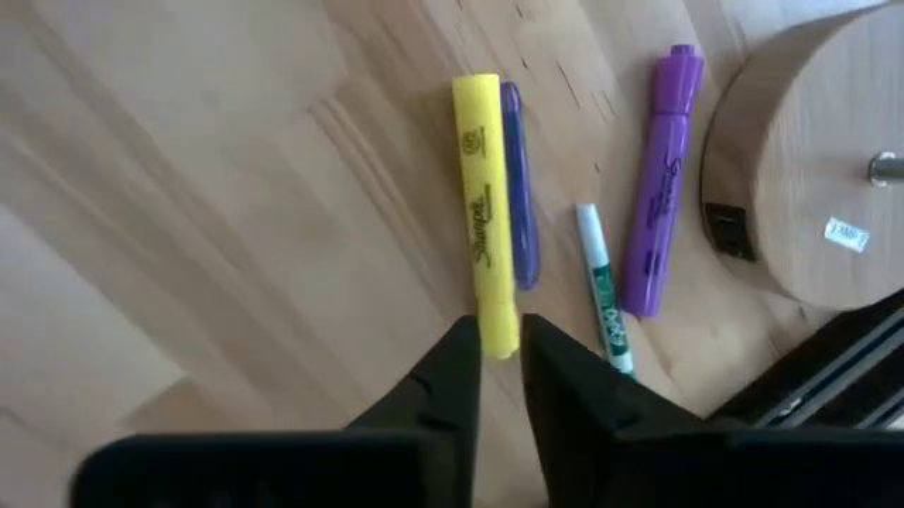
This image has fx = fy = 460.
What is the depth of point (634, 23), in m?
0.199
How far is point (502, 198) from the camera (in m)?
0.189
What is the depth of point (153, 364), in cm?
18.3
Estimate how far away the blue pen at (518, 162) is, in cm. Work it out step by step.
True size: about 9.1 cm
Endpoints: (512, 82), (529, 288)
Size in pixels = sqrt((529 - 512)^2 + (288 - 82)^2) = 207 px
Distance from the camera = focal length * true size / size in pixels = 460 * 9.1 / 207 = 20.2 cm
